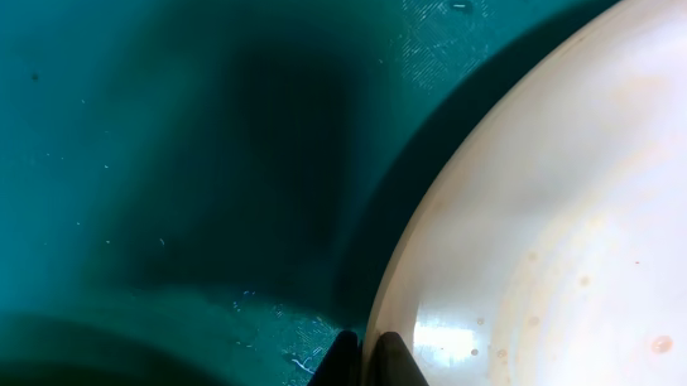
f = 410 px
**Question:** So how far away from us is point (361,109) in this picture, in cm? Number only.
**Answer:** 8.6

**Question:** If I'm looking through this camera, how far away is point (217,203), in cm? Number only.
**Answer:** 9.1

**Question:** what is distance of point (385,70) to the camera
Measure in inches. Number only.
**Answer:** 3.3

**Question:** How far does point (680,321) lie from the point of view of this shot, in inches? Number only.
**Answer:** 4.1

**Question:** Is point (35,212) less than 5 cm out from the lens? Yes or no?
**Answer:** no

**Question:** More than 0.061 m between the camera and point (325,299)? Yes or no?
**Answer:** yes

